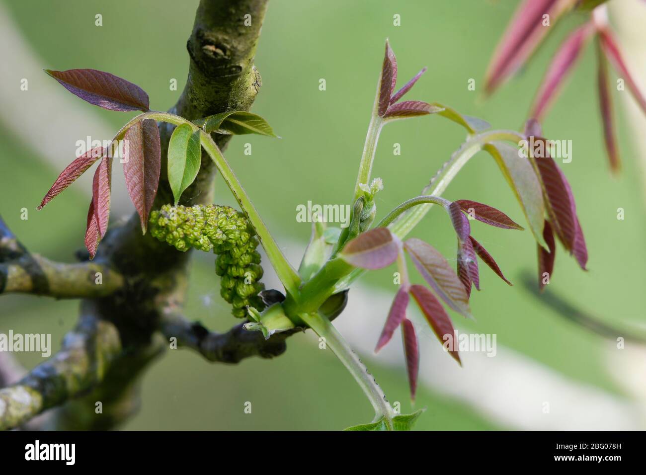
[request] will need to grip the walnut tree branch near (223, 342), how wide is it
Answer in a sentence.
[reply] The real-world width of the walnut tree branch near (223, 342) is close to 1.0 centimetres.
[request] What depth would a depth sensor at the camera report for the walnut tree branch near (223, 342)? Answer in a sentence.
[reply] The scene depth at the walnut tree branch near (223, 342) is 27.3 centimetres.
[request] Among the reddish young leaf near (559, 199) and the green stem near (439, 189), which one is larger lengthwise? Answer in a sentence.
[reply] Of the two objects, the reddish young leaf near (559, 199) and the green stem near (439, 189), the larger is the green stem.
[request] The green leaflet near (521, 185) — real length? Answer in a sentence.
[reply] In the real world, the longest dimension of the green leaflet near (521, 185) is about 3.3 centimetres.
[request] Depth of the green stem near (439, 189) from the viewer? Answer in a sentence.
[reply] Relative to the camera, the green stem near (439, 189) sits at a depth of 25.0 centimetres.
